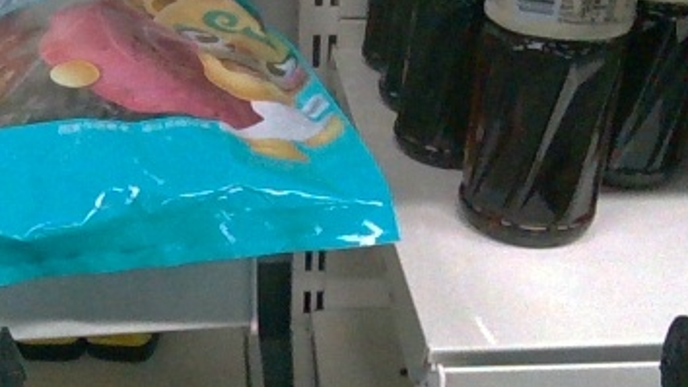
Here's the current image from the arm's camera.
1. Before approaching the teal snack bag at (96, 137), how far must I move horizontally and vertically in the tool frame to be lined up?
Left 6.4 cm / down 4.6 cm.
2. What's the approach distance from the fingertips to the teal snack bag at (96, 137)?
16.1 cm.
